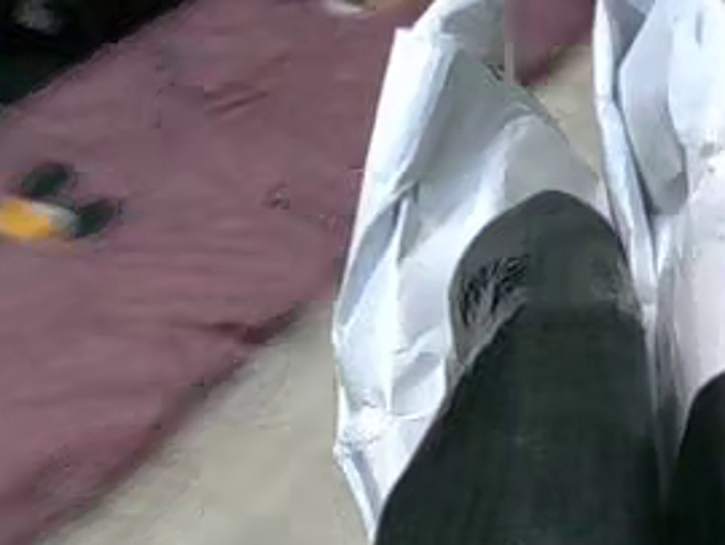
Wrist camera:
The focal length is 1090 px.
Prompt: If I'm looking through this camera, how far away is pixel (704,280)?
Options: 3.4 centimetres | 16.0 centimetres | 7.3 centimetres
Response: 7.3 centimetres

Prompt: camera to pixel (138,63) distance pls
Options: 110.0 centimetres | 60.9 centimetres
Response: 110.0 centimetres

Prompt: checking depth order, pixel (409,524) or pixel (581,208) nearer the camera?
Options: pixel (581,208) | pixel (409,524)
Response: pixel (409,524)

